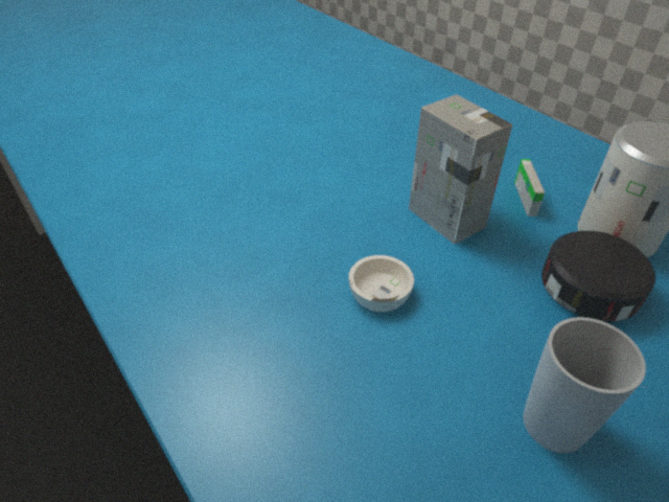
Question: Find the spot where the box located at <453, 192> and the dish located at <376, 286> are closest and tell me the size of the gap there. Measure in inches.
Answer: 3

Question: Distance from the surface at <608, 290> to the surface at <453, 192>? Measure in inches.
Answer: 6

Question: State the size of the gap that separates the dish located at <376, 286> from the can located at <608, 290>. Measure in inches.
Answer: 5

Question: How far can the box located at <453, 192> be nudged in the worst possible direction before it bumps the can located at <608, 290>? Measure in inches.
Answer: 3

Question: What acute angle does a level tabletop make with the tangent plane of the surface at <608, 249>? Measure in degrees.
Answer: 0

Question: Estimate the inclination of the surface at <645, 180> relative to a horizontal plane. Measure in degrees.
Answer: 90

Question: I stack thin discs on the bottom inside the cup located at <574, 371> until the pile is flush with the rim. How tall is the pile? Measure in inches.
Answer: 3

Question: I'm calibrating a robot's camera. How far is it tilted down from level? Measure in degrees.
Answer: 43

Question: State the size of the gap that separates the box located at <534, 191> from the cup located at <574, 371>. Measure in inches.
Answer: 8

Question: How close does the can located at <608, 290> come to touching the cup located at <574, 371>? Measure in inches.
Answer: 3

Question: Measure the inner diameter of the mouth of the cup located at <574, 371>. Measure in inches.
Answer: 2

